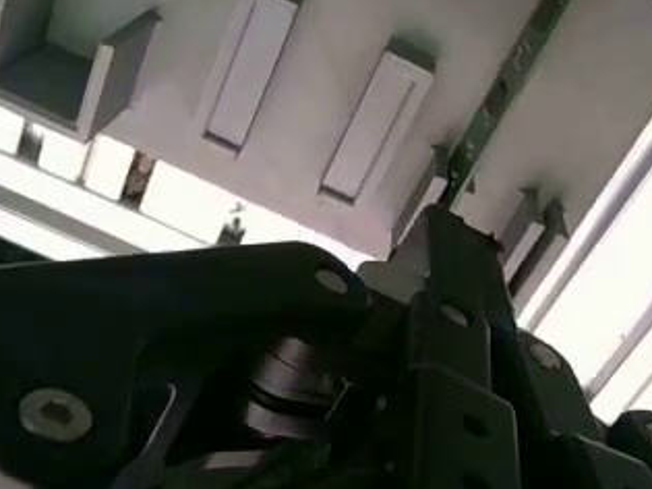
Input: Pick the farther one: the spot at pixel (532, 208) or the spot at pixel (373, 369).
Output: the spot at pixel (532, 208)
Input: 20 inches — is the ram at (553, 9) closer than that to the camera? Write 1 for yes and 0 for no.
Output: 1
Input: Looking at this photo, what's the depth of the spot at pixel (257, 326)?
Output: 4.1 inches
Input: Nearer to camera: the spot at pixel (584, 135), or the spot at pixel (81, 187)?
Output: the spot at pixel (584, 135)
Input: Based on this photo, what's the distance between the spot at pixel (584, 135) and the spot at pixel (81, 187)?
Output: 7.3 inches
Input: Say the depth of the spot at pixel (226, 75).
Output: 10.7 inches
